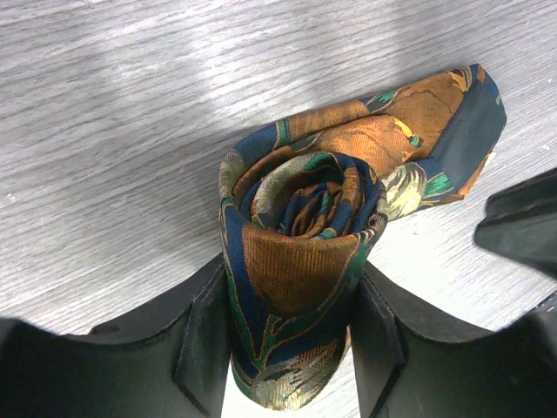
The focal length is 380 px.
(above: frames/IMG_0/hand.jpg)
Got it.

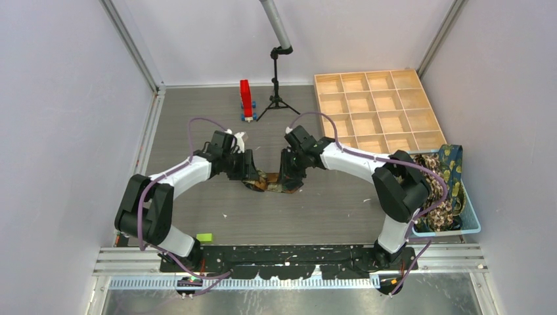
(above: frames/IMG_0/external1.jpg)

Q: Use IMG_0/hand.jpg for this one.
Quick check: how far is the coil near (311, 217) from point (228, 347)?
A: 50 millimetres
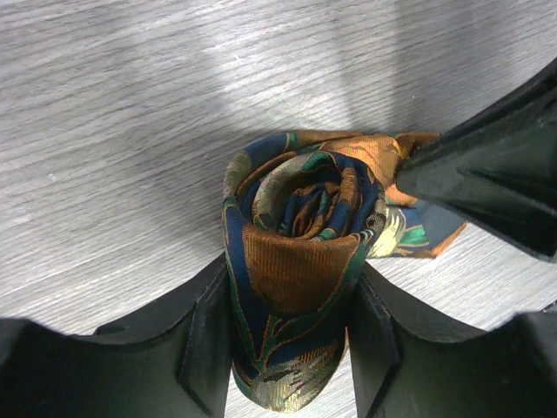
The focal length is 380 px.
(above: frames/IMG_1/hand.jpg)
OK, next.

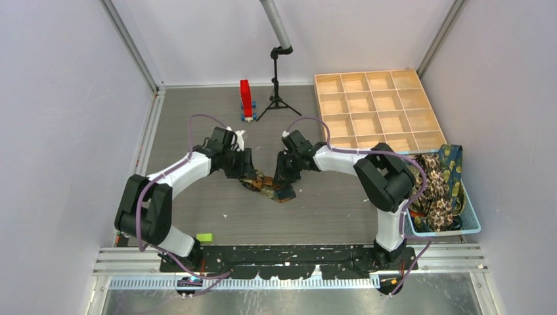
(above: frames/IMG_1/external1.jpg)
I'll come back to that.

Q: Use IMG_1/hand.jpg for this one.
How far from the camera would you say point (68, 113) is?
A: 139 millimetres
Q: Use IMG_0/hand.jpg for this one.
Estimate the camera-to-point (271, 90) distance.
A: 160 millimetres
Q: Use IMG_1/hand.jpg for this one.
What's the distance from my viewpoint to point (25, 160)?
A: 139 millimetres
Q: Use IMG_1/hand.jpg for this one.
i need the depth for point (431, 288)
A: 266 millimetres
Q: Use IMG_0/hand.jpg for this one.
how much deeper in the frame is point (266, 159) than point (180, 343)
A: 77 millimetres
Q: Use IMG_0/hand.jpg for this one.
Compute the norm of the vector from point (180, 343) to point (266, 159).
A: 90 millimetres
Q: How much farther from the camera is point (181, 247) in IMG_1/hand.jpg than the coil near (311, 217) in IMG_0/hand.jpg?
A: 48 millimetres
